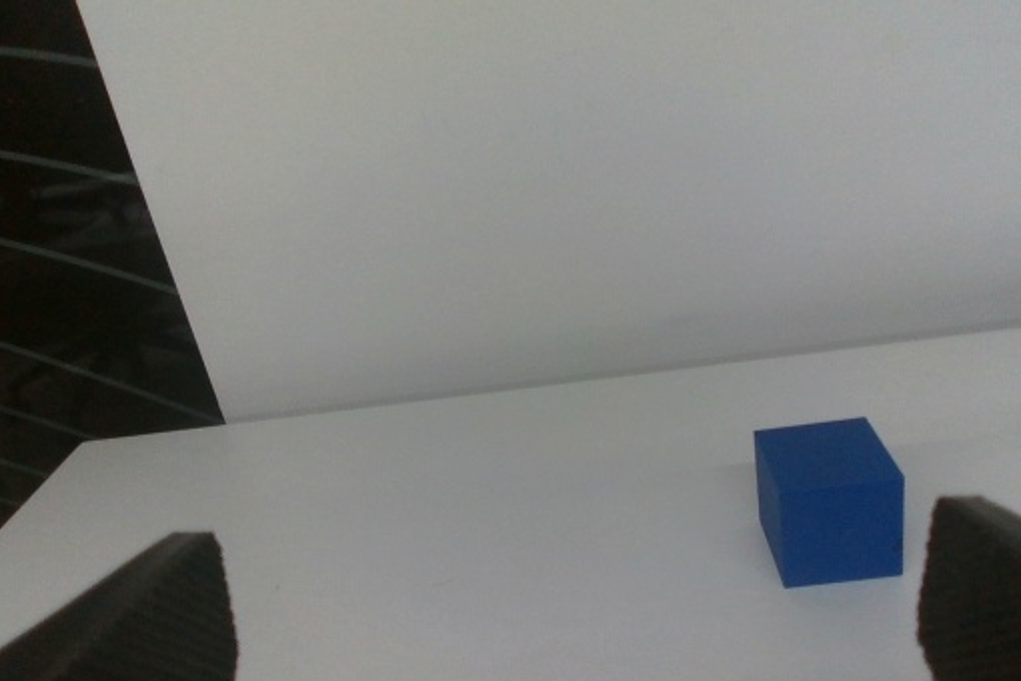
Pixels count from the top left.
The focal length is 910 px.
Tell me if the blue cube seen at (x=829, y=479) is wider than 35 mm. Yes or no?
yes
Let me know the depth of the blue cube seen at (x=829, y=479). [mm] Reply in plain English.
From the viewpoint of this photo, the blue cube seen at (x=829, y=479) is 371 mm away.
